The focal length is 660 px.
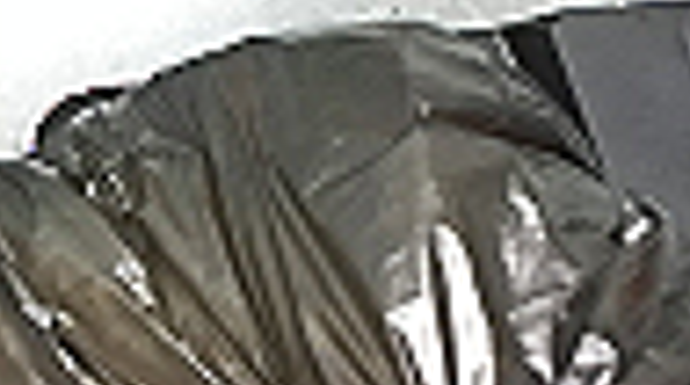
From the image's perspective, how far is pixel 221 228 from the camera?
0.462 ft

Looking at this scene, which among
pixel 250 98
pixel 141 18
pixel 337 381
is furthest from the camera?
pixel 141 18

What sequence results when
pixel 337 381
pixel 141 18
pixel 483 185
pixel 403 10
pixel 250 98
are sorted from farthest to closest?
pixel 403 10
pixel 141 18
pixel 250 98
pixel 483 185
pixel 337 381

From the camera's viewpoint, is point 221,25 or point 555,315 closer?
point 555,315

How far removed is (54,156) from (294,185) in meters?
0.077

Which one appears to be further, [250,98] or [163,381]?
[250,98]

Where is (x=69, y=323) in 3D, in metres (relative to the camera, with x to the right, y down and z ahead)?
(-0.056, 0.027, 0.128)

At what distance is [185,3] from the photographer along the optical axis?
774 mm

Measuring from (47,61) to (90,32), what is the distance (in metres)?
0.060

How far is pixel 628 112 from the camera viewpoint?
22.54 inches

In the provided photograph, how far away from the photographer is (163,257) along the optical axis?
0.138m

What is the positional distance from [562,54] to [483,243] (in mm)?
482

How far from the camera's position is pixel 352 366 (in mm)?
122

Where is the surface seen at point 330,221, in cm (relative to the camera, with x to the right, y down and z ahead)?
(-0.3, 0.6, 13.3)

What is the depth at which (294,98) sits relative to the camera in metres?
0.157

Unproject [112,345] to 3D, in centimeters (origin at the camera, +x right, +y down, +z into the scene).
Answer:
(-4.7, 3.1, 12.7)

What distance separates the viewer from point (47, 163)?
0.557 feet

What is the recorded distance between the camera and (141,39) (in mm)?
751

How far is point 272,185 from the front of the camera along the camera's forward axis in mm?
142

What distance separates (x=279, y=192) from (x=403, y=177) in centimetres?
2.6

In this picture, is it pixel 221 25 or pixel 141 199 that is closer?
pixel 141 199

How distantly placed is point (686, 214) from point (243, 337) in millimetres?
514
